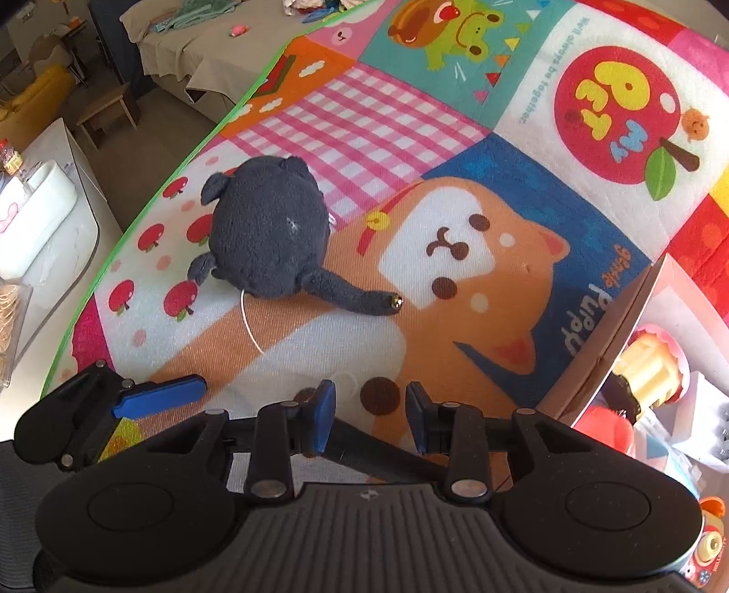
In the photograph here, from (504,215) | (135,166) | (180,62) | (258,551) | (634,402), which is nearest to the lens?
(258,551)

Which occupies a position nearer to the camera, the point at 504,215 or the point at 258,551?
the point at 258,551

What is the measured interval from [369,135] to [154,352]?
26.2 cm

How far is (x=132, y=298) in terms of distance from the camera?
225 mm

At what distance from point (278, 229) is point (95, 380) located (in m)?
0.141

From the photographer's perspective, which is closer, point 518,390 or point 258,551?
point 258,551

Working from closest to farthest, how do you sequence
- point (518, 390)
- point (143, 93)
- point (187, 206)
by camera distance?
point (518, 390) < point (187, 206) < point (143, 93)

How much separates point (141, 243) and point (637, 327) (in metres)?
0.385

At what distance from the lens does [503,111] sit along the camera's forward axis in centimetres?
27.2

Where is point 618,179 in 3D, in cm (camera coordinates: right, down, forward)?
(22.3, -11.4, 22.5)

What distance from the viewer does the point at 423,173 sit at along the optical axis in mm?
263

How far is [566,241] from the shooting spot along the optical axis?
23.1 centimetres

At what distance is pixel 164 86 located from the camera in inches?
51.51

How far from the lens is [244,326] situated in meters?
0.210

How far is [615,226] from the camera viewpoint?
237 millimetres

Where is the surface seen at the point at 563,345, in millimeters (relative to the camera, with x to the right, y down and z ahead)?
(127, 24, 195)

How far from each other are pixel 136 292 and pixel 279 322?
5.26 inches

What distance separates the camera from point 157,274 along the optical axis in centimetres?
23.3

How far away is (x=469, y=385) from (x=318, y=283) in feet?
0.340

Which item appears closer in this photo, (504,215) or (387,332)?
(387,332)

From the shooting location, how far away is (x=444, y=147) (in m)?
0.280

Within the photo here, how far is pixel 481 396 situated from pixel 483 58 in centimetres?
31.4

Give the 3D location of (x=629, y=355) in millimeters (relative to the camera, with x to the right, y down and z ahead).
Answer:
(152, 27, 153)
